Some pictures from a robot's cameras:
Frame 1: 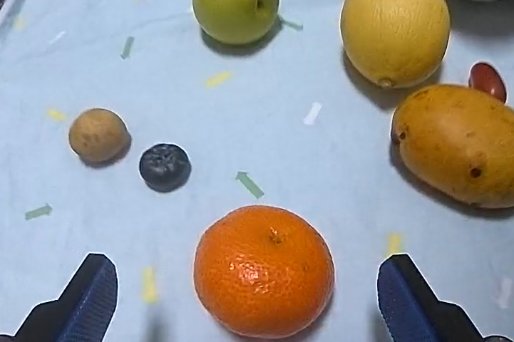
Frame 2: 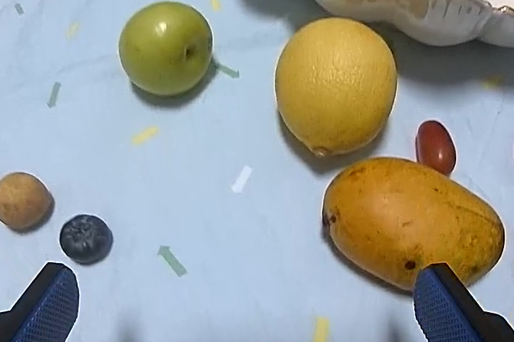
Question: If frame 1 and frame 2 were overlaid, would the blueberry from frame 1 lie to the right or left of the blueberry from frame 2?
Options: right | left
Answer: right

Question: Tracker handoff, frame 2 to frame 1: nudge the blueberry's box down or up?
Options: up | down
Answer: up

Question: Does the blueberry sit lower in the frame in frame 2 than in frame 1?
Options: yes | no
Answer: yes

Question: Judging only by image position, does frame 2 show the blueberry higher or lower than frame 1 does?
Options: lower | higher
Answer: lower

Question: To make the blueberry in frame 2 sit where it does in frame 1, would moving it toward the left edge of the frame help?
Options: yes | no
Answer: no

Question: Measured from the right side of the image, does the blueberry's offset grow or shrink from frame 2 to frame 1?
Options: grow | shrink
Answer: shrink

